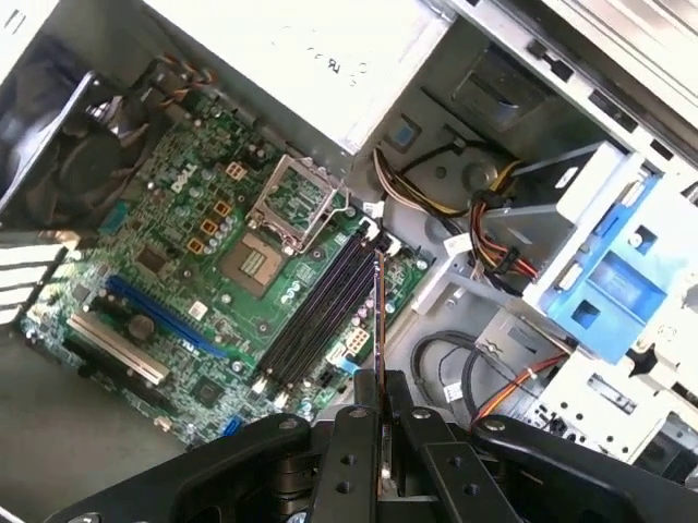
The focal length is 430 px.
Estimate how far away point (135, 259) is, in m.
0.346
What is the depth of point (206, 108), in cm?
33.8
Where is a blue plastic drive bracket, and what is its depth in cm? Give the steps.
Location: (616, 278)
Edge pixels: (589, 237), (665, 295)
Size in pixels = √((665 − 589)² + (295 − 237)²) = 96 px
Physical size ≈ 4.4 cm
Depth = focal length × physical size ÷ size in pixels = 430 × 4.4 ÷ 96 = 19.7 cm
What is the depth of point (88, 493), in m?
0.270
